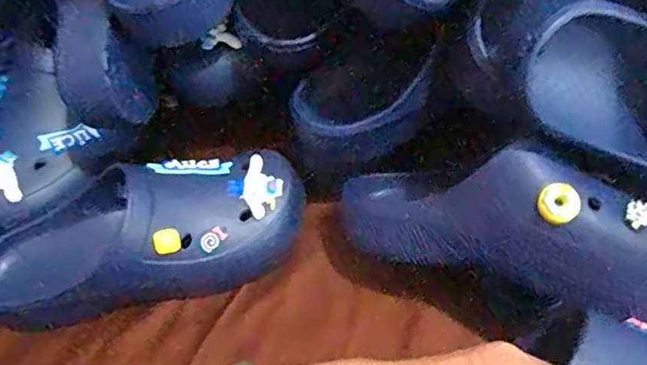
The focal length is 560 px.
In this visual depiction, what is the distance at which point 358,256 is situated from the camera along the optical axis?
0.462m

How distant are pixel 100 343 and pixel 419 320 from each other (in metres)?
0.255

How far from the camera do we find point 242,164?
18.95 inches

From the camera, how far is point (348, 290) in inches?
18.13

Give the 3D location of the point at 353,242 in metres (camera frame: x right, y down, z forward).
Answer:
(0.026, 0.051, 0.466)

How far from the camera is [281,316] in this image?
1.515 feet

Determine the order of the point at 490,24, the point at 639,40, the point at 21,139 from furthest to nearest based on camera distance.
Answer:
the point at 21,139, the point at 490,24, the point at 639,40

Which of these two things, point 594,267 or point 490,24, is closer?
point 594,267

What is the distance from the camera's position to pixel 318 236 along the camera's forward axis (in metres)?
0.480

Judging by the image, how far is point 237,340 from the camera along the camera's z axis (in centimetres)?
45.6

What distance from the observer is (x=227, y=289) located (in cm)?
47.4

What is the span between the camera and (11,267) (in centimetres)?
48.6

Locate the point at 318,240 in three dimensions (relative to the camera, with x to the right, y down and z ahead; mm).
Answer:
(-3, 50, 478)

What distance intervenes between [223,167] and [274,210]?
0.190ft

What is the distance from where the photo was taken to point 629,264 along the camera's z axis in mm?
315

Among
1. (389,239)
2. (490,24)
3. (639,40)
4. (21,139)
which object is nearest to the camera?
(639,40)

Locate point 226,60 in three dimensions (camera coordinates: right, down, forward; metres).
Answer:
(-0.081, -0.103, 0.487)

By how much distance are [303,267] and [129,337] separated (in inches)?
5.82

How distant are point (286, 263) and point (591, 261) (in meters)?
0.247

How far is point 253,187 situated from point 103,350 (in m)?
0.174

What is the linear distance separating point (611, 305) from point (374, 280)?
189 millimetres

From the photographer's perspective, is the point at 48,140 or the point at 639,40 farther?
the point at 48,140

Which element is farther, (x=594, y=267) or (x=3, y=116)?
(x=3, y=116)
